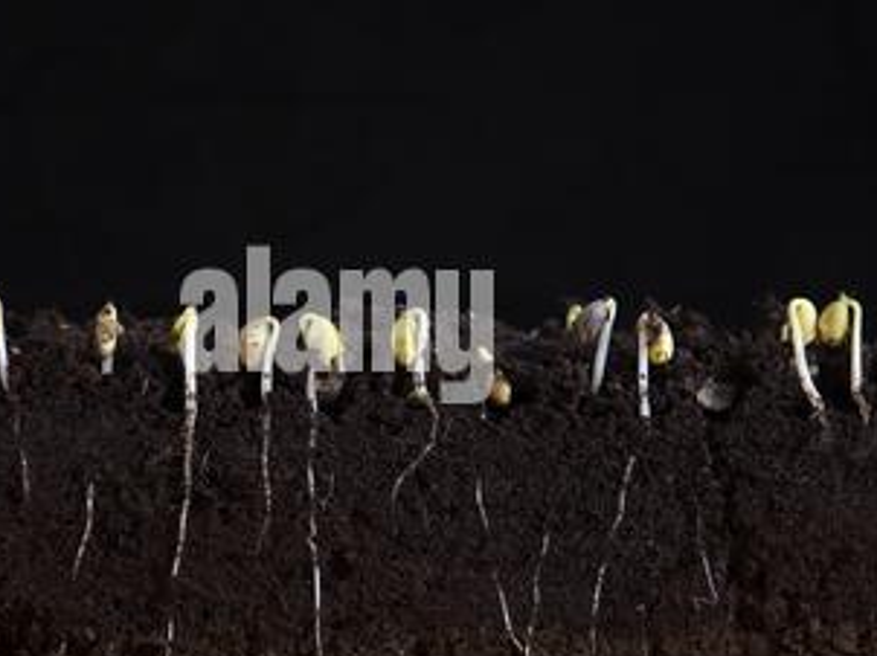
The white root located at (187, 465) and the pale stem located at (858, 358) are 0.137 m apart.
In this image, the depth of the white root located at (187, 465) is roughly 0.537 m.
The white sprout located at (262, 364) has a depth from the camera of 0.537 m.
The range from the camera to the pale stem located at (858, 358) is 0.539 m.
